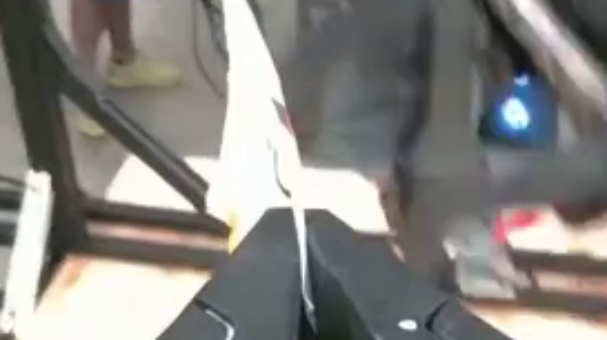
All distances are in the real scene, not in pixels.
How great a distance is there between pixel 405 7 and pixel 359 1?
13 millimetres

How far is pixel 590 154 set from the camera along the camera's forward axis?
0.624 feet

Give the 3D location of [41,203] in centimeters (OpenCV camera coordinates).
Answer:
(-25.9, 3.3, 69.4)

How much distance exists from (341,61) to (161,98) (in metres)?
2.42

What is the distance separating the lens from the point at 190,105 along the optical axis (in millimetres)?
2500

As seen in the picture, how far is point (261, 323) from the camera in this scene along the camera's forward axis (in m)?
0.07

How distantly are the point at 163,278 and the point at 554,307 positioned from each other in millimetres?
375

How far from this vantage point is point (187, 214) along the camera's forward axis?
78.2cm

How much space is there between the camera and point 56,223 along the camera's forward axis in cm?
72.9

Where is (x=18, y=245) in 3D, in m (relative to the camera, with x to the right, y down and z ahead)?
(-0.276, 0.073, 0.684)

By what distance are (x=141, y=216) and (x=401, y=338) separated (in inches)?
28.91

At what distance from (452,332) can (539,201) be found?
0.13m

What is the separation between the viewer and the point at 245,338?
67mm

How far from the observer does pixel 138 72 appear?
8.672ft

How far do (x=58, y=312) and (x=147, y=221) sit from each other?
137 mm

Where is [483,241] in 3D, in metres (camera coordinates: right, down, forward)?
(0.176, 0.069, 0.736)

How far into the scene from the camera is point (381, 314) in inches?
2.95

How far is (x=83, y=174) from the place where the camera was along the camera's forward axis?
28.60 inches
